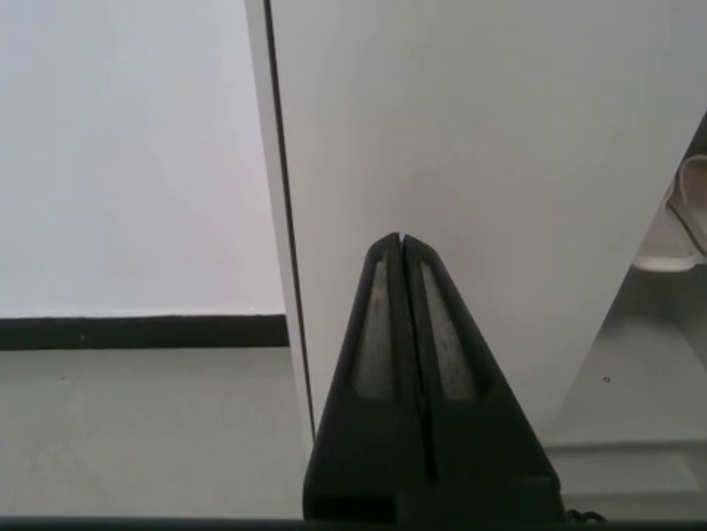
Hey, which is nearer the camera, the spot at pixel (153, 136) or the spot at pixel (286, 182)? The spot at pixel (286, 182).
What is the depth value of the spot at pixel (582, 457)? 25.0 inches.
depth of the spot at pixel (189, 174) 23.6 inches.
